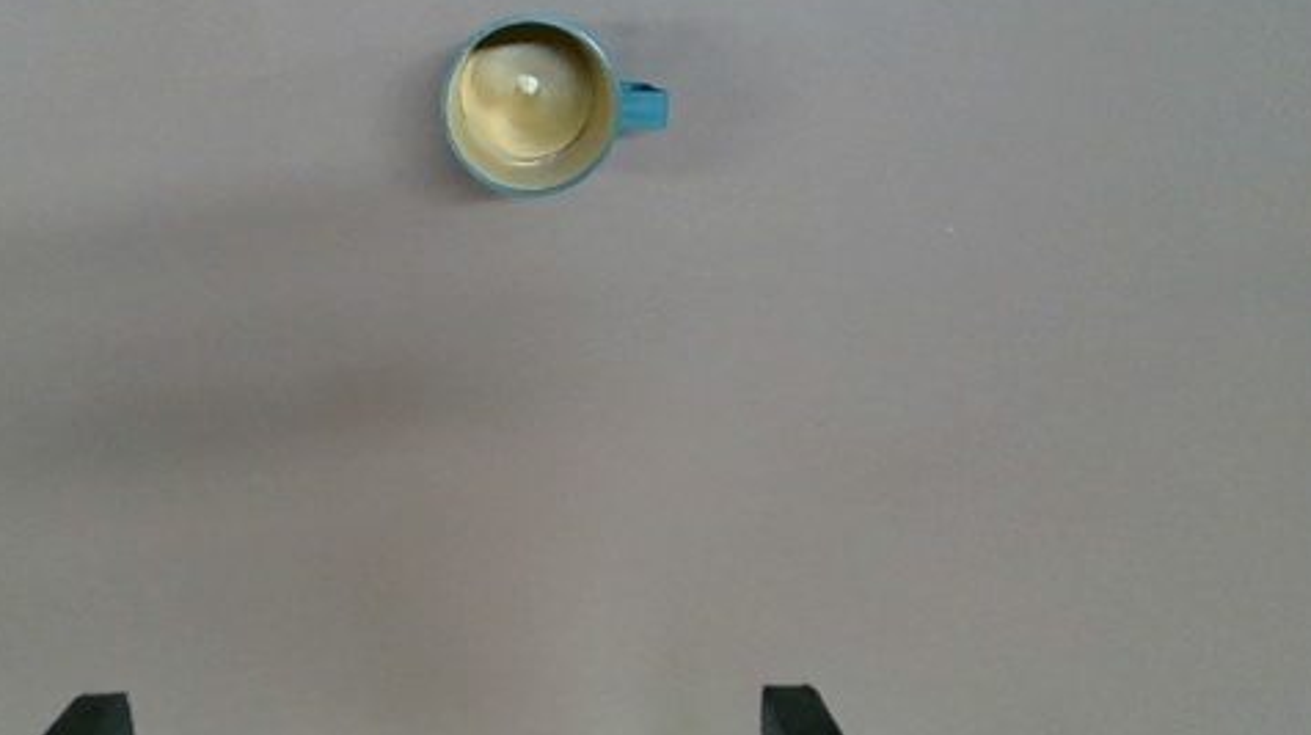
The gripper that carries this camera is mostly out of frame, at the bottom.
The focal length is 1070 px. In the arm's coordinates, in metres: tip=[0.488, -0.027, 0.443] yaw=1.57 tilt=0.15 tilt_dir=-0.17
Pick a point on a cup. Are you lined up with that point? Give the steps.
Cup: pixel (532, 108)
Going straight down, the gripper lands at: (511, 220)
Offset right in the image ≈ 0.012 m
Offset up in the image ≈ 0.061 m
Image right, in the arm's axes = (cos(yaw), sin(yaw)) = (cos(1.57), sin(1.57)) = (0.001, 1.000)
Image up, in the arm's axes = (-sin(yaw), cos(yaw)) = (-1.000, 0.001)
Move = offset right * image right + offset up * image up = 0.012 * (0.001, 1.000) + 0.061 * (-1.000, 0.001) = (-0.061, 0.012) m
Goal = tip + move = (0.488, -0.027) + (-0.061, 0.012) = (0.427, -0.015) m
Length of the move = sqrt((-0.061)^2 + 0.012^2) = 0.062 m
Lined up (within 0.02 m)? 0.062 >= 0.02, so no
